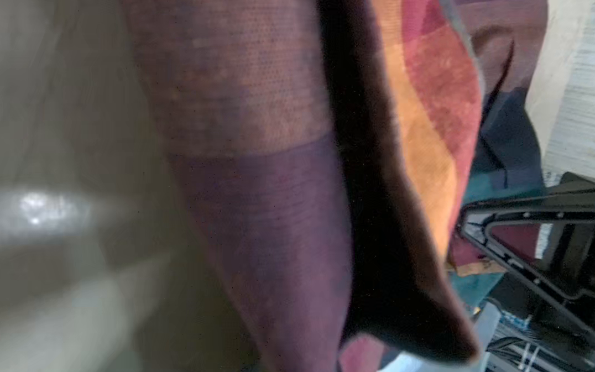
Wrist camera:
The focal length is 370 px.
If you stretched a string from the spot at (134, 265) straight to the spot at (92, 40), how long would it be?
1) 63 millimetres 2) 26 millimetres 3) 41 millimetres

1)

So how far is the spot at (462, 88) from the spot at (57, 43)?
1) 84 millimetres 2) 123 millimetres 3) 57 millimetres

2)

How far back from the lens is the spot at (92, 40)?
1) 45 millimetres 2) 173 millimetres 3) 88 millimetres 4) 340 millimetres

3)

